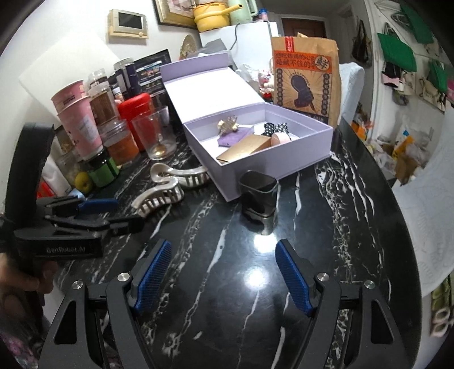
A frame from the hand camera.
To pick up the dark cup at (x=257, y=187), how wide is it across (cm)?

4.2 cm.

What depth does the camera see the lilac gift box at (cm)?

41.0 cm.

